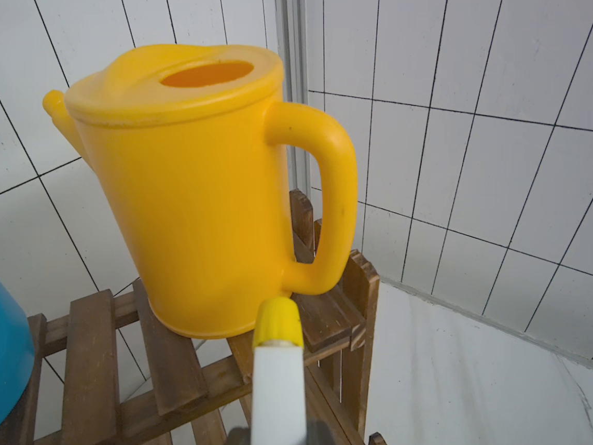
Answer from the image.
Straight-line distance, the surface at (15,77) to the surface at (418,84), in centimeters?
~42.7 centimeters
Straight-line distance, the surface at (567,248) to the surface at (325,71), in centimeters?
~37.6 centimeters
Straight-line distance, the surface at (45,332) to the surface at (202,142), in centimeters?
~17.4 centimeters
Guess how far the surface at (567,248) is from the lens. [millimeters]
~464 millimeters
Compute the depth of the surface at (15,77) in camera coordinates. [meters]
~0.267 meters
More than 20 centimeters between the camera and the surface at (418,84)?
Yes
